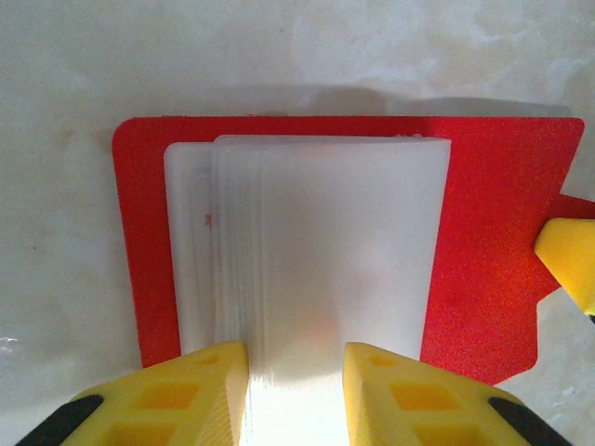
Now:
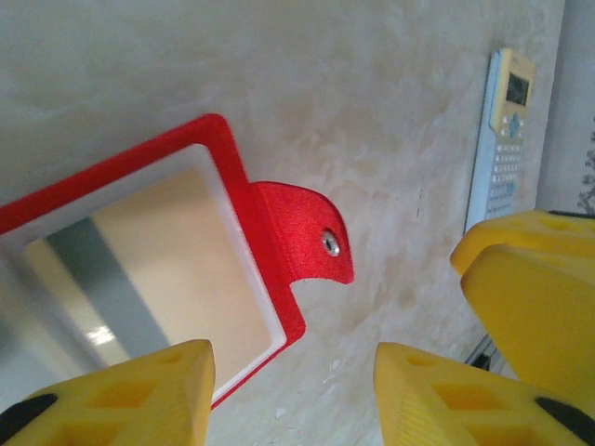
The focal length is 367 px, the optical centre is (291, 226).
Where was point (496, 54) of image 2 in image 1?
out of view
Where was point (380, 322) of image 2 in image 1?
out of view
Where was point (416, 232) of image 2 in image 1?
out of view
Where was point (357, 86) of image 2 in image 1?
out of view
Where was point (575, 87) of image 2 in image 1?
out of view
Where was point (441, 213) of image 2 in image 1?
out of view
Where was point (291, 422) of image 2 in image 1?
hidden
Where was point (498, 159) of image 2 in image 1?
out of view
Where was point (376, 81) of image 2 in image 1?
out of view
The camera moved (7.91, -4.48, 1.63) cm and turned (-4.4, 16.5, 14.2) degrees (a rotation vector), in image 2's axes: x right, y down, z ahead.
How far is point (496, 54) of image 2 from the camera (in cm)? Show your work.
In image 1: out of view, so can't triangulate
Estimated depth ≈ 29.3 cm
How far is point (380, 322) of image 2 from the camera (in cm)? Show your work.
In image 1: out of view, so can't triangulate
Estimated depth ≈ 25.7 cm
